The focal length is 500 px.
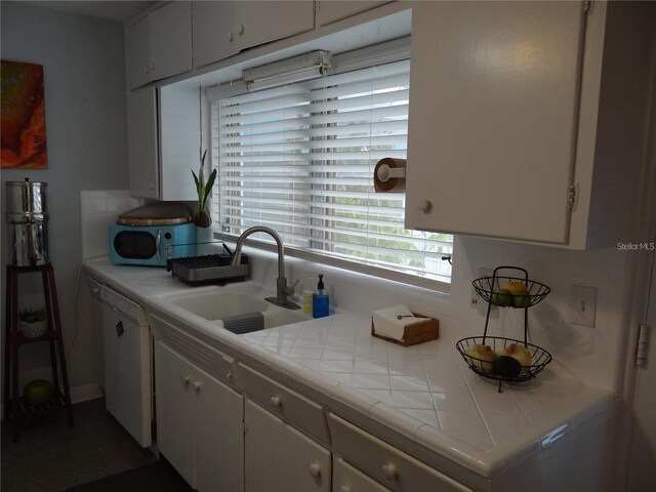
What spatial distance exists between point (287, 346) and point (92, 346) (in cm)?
221

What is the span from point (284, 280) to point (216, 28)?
1.21 metres

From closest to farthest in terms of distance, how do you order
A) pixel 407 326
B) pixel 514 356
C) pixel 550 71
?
pixel 550 71, pixel 514 356, pixel 407 326

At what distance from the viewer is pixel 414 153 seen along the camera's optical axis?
1.45 metres

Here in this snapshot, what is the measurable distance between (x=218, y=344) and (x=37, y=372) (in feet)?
6.43

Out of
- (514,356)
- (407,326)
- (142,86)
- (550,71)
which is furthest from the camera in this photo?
(142,86)

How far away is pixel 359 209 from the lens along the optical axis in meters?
2.21

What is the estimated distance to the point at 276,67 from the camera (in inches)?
90.8

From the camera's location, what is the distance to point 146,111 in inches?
122

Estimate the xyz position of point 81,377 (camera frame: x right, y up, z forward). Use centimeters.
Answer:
(-160, -86, 329)

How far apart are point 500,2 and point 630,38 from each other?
0.31 m

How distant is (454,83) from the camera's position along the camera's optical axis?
134 centimetres

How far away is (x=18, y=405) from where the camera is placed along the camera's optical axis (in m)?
2.87

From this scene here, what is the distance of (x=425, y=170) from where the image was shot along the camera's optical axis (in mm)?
1426

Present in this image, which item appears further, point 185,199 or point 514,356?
point 185,199

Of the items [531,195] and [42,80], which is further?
[42,80]

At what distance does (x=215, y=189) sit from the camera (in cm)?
329

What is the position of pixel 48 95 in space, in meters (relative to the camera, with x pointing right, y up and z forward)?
(-1.67, 0.90, 3.02)

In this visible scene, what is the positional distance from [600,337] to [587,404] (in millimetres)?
197

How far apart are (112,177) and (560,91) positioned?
9.55ft

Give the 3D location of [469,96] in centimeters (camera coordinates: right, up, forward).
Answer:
(37, 38, 130)

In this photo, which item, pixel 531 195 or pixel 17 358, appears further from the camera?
pixel 17 358

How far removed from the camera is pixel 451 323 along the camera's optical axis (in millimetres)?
1740
